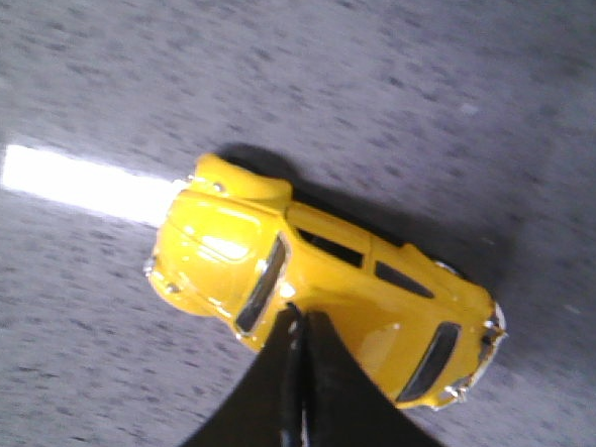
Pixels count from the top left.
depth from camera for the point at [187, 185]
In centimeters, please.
Approx. 12.9 centimeters
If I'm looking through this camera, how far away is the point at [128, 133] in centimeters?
Approx. 15.2 centimeters
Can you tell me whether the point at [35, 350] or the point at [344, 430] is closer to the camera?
The point at [344, 430]
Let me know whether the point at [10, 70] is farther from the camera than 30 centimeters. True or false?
False
